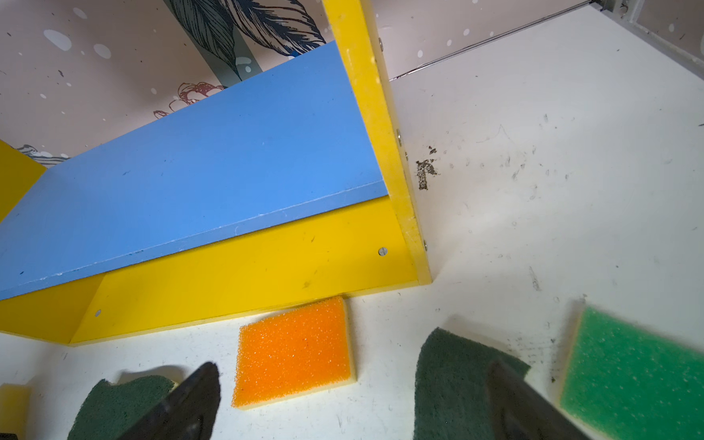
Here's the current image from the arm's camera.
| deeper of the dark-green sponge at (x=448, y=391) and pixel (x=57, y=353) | Pixel (x=57, y=353). |
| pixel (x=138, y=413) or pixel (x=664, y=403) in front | Pixel (x=664, y=403). |
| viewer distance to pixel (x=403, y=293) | 262 millimeters. |
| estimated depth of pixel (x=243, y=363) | 260 millimeters. |
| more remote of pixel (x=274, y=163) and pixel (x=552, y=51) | Pixel (x=552, y=51). |
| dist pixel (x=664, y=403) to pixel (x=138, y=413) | 417 millimeters. |
